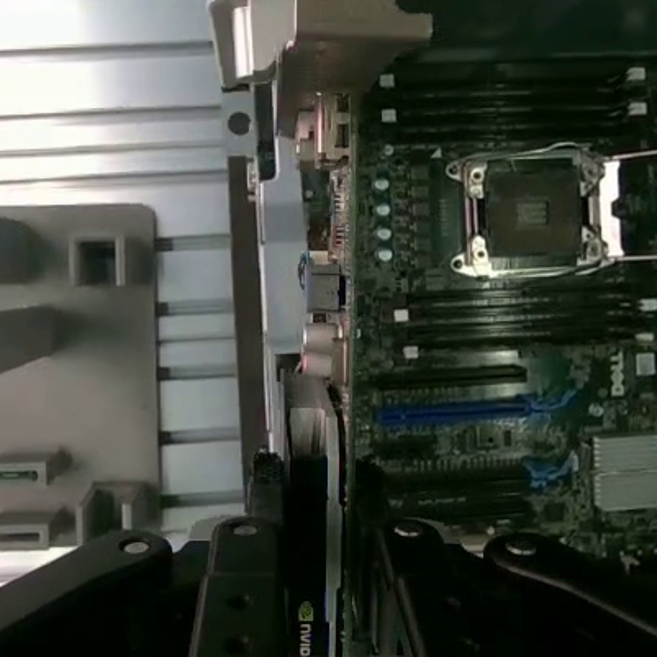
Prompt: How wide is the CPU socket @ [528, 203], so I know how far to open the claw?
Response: 0.082 m

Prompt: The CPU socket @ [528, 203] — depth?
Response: 0.385 m

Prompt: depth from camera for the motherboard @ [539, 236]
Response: 0.386 m

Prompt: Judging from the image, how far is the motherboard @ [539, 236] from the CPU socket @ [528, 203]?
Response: 0.021 m

